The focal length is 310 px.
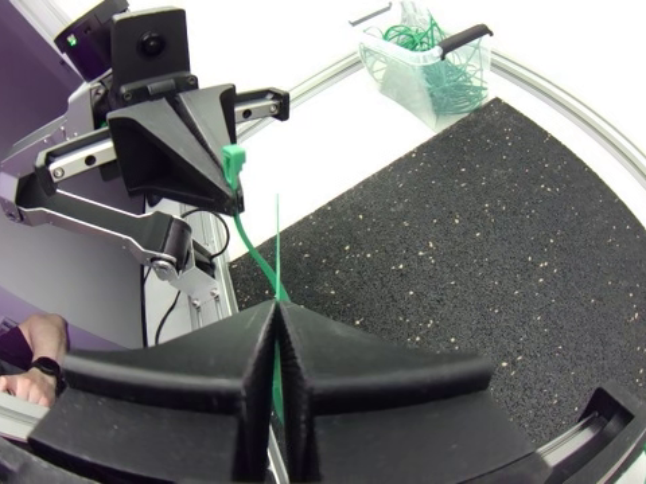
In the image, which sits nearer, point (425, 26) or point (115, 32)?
point (115, 32)

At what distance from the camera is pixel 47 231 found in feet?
3.561

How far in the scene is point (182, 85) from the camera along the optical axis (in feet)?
0.475

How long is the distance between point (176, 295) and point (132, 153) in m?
0.483

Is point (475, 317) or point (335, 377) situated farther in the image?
point (475, 317)

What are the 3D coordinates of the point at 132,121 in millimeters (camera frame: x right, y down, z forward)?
(-86, -55, 112)

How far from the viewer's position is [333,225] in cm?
47.1

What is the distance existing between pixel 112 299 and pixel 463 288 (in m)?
1.675

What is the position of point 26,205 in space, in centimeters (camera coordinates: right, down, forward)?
(-38.2, -4.3, 25.5)

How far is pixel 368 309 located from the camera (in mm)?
383

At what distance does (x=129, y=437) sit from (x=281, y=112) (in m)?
0.197

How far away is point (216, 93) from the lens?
0.136 meters

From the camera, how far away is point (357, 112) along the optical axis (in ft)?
1.986

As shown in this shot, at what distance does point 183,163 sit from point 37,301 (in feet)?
4.663

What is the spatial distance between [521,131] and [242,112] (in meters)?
0.465

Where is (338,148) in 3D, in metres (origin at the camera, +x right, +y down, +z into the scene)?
(0.032, -0.179, 0.571)

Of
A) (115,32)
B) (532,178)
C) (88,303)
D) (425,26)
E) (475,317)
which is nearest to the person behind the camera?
(115,32)

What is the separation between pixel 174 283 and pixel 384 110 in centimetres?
50.7

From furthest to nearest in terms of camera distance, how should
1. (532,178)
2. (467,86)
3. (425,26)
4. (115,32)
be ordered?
1. (425,26)
2. (467,86)
3. (532,178)
4. (115,32)

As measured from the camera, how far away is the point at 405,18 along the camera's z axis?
0.520m

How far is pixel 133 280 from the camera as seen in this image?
5.279 feet

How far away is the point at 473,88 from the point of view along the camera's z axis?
0.436m
